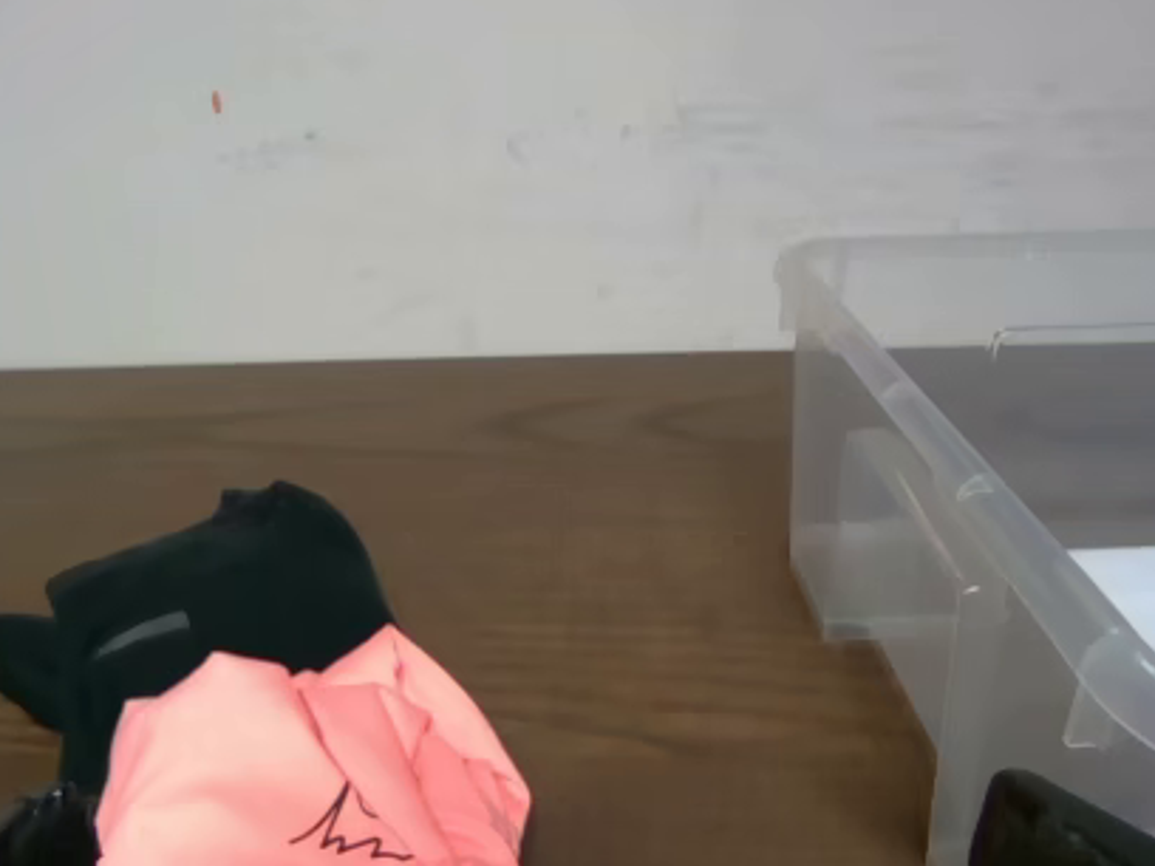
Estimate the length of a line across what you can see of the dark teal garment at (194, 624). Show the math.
Real size: about 14.5 cm
Opposite edges: (26, 707), (361, 543)
Apparent size = sqrt((361 - 26)^2 + (707 - 543)^2) = 373 px
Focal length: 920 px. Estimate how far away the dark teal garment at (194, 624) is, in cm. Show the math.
Depth = focal length * real size / apparent size = 920 * 14.5 / 373 = 35.8 cm
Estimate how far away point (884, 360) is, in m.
0.26
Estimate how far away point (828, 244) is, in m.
0.36
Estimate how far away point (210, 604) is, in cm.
35.2
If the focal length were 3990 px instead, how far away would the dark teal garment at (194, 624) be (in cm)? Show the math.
Depth = focal length * real size / apparent size = 3990 * 14.5 / 373 = 155.1 cm
